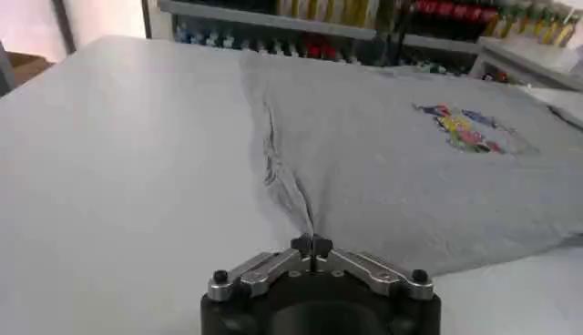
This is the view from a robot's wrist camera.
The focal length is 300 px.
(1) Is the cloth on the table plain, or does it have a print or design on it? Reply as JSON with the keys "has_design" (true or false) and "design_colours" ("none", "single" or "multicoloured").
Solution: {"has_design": true, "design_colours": "multicoloured"}
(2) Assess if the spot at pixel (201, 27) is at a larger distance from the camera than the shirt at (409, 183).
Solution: Yes
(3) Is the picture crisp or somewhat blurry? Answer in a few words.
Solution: Somewhat blurry
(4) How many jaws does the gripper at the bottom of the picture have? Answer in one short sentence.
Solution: The gripper has two jaws.
